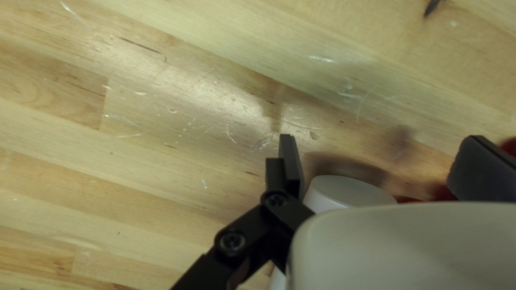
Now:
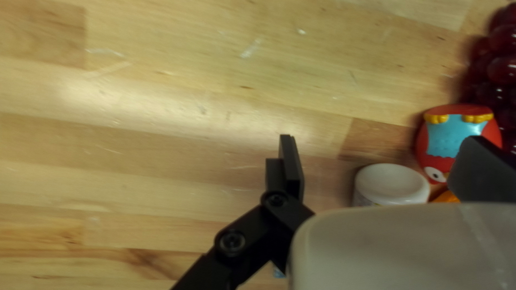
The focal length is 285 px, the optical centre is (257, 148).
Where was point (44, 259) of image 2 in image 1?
[33, 276]
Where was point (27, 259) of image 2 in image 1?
[17, 273]
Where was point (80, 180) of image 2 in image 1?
[77, 220]
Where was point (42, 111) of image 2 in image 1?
[52, 158]
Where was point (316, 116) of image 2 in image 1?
hidden
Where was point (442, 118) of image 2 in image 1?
hidden
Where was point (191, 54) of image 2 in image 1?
[204, 135]
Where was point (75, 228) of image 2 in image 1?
[65, 257]
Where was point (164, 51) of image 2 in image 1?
[178, 128]
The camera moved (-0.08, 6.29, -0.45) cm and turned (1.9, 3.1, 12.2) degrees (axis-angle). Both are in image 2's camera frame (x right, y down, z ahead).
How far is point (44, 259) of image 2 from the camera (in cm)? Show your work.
Match in image 1: (33, 276)
Lens distortion: small
With the camera's turn undone = (33, 276) rotated by (-1.9, -3.1, -12.2) degrees = (38, 343)
Disparity in y = 343 − 259 = 84 px
Pixels from centre = 343 − 148 = 195 px
Depth = (focal length × move down − pixels from centre × move ahead) / disparity = (285 × 6.29 − 195 × (-0.45)) / 84 = (1792.65 − (-87.75)) / 84 = 1880.4 / 84 = 22.4 cm
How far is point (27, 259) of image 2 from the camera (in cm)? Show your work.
Match in image 1: (17, 273)
Lens distortion: small
With the camera's turn undone = (17, 273) rotated by (-1.9, -3.1, -12.2) degrees = (20, 344)
Disparity in y = 344 − 259 = 85 px
Pixels from centre = 344 − 148 = 196 px
Depth = (focal length × move down − pixels from centre × move ahead) / disparity = (285 × 6.29 − 196 × (-0.45)) / 85 = (1792.65 − (-88.2)) / 85 = 1880.85 / 85 = 22.1 cm
